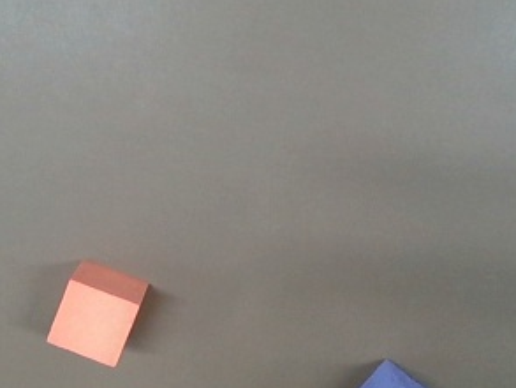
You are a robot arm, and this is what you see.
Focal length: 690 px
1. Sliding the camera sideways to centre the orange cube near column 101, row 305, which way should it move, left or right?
left
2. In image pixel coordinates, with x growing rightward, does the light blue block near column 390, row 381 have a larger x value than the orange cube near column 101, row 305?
yes
